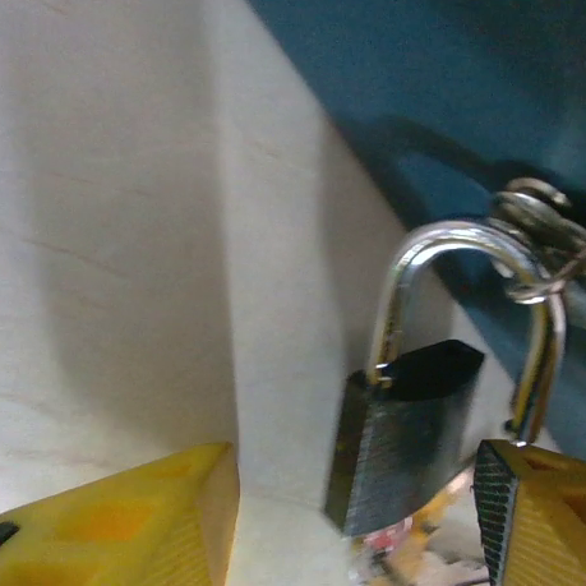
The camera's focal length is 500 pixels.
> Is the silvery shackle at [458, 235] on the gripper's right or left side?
I'm going with right.
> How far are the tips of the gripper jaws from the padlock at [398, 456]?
It's 1 centimetre.
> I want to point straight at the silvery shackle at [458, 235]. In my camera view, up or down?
That's a move up.
